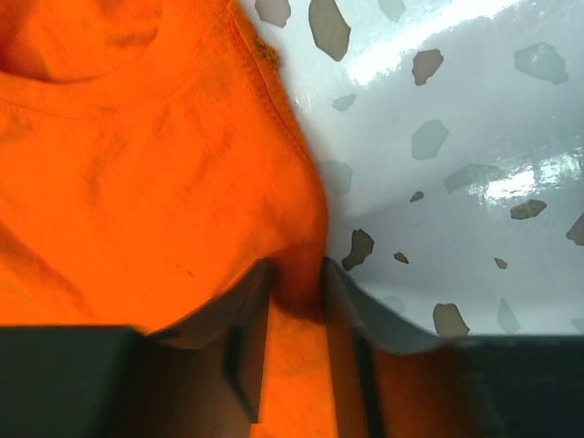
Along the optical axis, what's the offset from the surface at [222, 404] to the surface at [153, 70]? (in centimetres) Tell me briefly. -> Around 7.7 cm, I think.
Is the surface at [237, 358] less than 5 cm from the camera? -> No
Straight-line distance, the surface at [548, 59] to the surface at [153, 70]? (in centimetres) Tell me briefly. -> Close to 13.5 cm.
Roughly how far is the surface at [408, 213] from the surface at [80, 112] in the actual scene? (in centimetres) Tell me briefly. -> Estimated: 14.7 cm.
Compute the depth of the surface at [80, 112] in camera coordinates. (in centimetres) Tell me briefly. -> It's 15.7 cm away.
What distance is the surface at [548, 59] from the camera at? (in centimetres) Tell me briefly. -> Depth: 10.2 cm.
